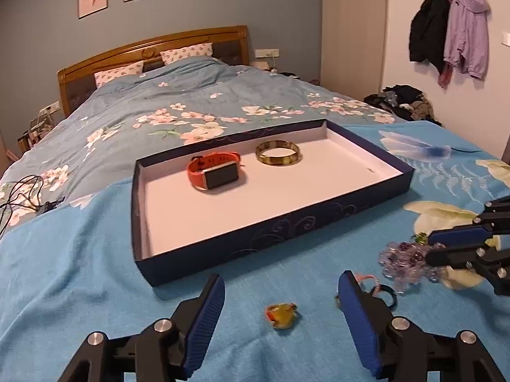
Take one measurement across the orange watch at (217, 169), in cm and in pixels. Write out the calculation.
Real size ≈ 6.1 cm
Opposite edges: (188, 175), (240, 165)
Size in pixels = √((240 − 188)² + (175 − 165)²) = 53 px
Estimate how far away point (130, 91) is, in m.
1.252
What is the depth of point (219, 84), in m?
1.282
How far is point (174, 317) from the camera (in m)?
0.080
